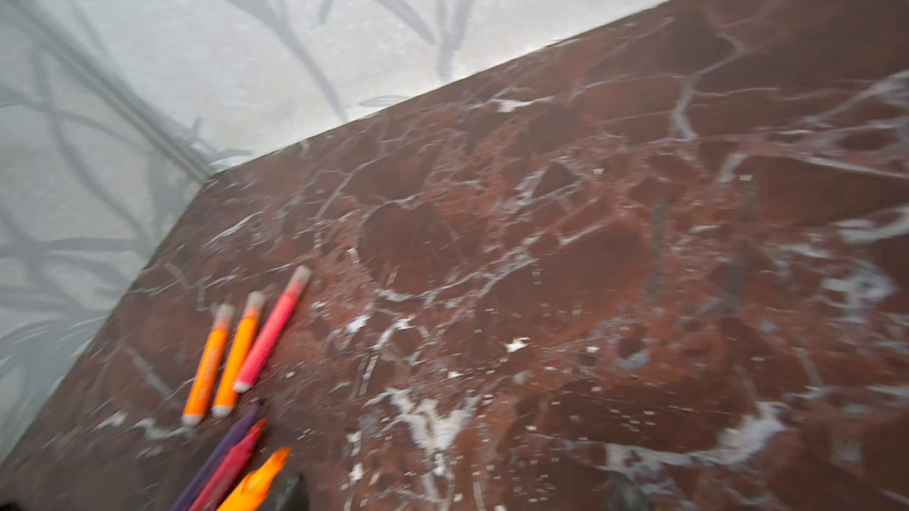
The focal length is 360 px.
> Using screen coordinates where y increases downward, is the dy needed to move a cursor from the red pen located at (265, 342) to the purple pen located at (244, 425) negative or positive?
positive
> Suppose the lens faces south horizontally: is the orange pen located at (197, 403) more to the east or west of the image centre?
east
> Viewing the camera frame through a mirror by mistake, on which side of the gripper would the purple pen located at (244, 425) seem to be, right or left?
right
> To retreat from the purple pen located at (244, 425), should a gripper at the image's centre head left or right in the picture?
right
